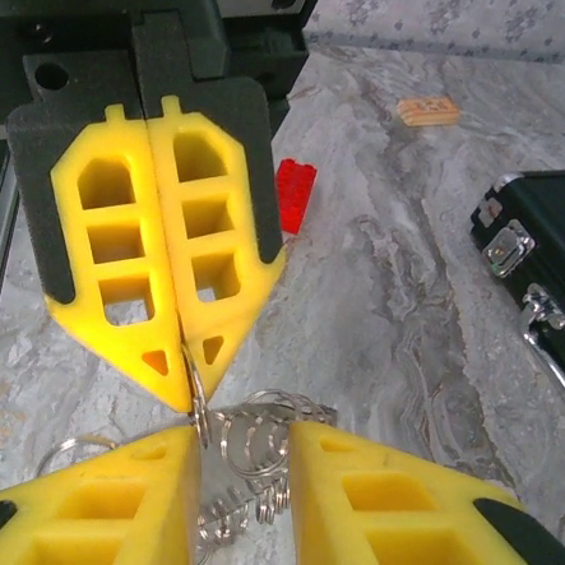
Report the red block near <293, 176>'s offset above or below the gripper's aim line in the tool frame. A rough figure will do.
4 cm down
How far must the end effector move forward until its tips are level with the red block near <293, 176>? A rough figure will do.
33 cm
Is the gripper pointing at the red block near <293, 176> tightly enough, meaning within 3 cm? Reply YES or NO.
NO
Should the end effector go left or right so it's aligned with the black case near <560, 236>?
Right
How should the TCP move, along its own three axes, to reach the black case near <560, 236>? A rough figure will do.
22 cm right, 6 cm down, 24 cm forward
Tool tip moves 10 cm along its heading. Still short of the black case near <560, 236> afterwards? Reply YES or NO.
YES
